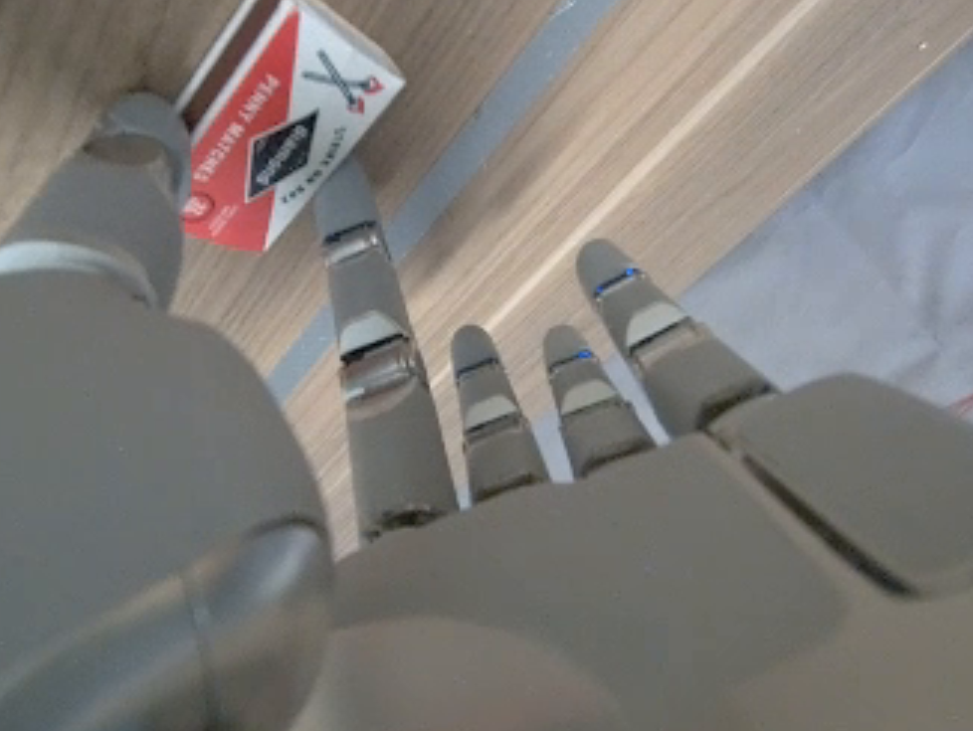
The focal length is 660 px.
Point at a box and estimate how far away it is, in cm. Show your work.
Position in the image: (293, 85)
Endpoints: (198, 75), (326, 173)
Apparent size = sqrt((326 - 198)**2 + (173 - 75)**2) = 161 px
True size ~ 3.3 cm
Distance = focal length * true size / apparent size = 660 * 3.3 / 161 = 13.5 cm
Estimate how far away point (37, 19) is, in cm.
11.3
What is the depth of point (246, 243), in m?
0.156
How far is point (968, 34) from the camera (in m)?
0.335
